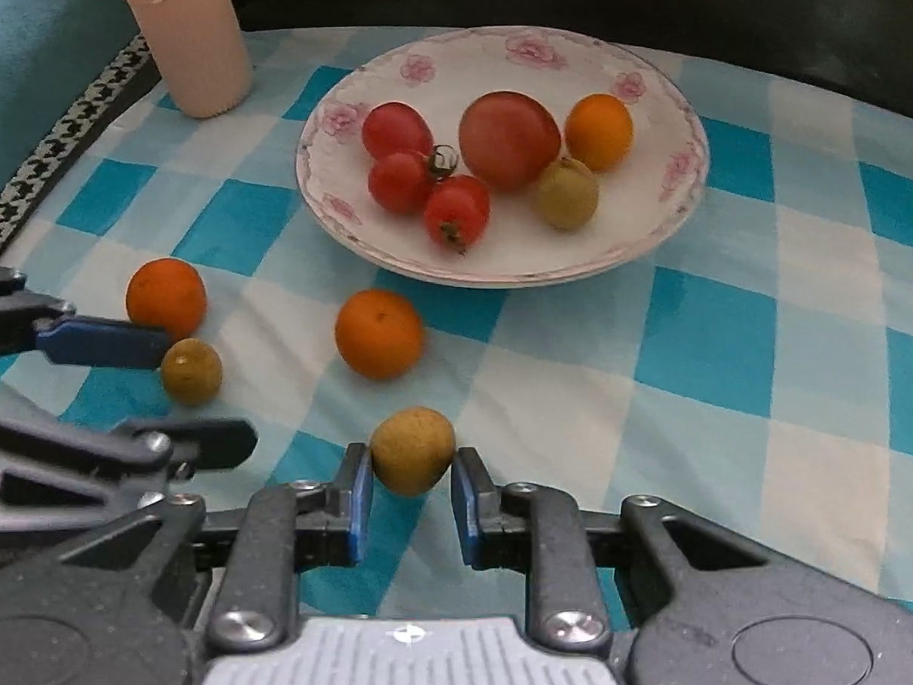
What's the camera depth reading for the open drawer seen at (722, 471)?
The camera can't see the open drawer from here.

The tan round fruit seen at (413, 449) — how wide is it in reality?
0.9 inches

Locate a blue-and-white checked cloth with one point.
(744, 410)

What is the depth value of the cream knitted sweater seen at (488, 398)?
I can't spot any cream knitted sweater.

